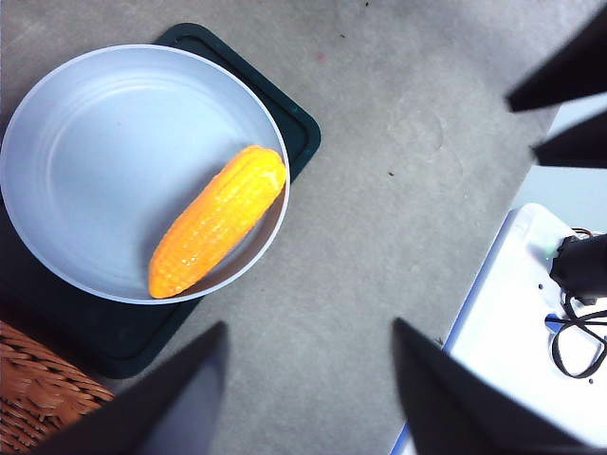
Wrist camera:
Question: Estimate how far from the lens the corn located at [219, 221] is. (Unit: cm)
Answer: 30.3 cm

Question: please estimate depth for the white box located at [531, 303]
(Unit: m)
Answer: 0.434 m

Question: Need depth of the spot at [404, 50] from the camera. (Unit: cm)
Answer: 46.7 cm

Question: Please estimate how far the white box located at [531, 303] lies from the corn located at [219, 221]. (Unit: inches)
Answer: 12.8 in

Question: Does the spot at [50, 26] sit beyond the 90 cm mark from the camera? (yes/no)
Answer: no

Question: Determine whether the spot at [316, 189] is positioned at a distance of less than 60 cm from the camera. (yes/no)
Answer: yes

